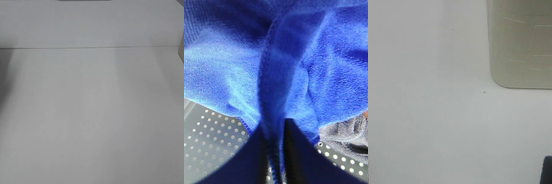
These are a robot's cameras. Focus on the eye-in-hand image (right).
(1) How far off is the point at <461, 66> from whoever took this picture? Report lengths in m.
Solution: 0.493 meters.
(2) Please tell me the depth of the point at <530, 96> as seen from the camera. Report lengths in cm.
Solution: 45.1 centimeters.
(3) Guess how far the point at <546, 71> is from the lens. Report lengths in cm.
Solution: 43.1 centimeters.
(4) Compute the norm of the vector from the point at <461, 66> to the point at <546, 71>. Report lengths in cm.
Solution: 13.6 centimeters.
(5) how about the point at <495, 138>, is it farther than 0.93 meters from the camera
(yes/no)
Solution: No.
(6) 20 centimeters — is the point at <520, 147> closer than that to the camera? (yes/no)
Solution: No.
